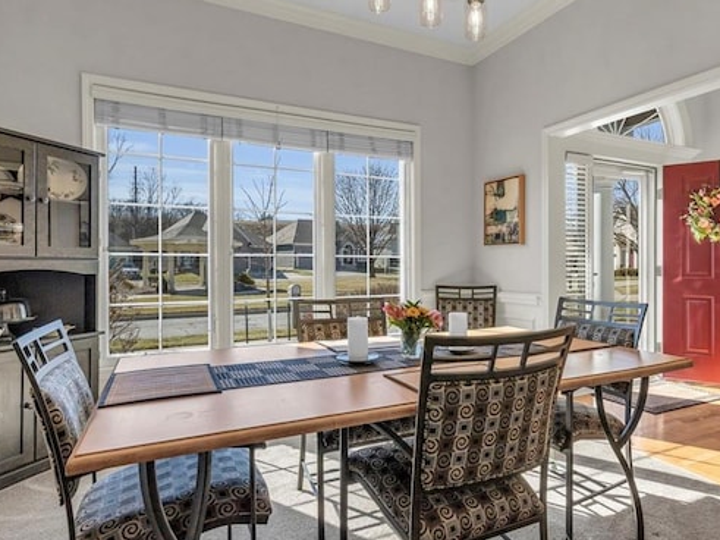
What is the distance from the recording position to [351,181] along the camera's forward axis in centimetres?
415

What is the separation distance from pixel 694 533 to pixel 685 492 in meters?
0.41

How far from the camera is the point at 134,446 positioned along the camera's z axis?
3.94 ft

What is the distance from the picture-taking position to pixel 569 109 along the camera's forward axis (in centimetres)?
355

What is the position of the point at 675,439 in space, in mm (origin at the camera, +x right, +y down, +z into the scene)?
(2083, 1117, 3077)

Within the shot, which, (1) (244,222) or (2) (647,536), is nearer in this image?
(2) (647,536)

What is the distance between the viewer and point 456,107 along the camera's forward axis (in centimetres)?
446

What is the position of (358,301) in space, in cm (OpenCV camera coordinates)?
(0, 19, 298)

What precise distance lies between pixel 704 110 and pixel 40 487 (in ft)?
20.6

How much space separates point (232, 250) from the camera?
371cm

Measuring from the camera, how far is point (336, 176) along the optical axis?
4.08 metres

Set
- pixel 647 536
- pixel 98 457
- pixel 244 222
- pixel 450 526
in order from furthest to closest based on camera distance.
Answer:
pixel 244 222 > pixel 647 536 > pixel 450 526 > pixel 98 457

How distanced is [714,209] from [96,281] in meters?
4.99

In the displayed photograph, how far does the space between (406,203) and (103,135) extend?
7.86 ft

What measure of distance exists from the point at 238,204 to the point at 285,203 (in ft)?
1.22

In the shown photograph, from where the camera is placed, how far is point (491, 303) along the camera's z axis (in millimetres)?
4116

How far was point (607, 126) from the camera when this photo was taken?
4.44 m

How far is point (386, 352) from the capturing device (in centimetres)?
228

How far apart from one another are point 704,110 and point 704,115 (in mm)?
45

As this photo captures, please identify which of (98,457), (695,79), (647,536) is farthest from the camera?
(695,79)

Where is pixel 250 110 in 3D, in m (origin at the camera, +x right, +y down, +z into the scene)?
(-0.82, -1.21, 3.66)

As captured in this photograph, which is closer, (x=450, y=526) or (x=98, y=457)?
(x=98, y=457)

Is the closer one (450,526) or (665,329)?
(450,526)
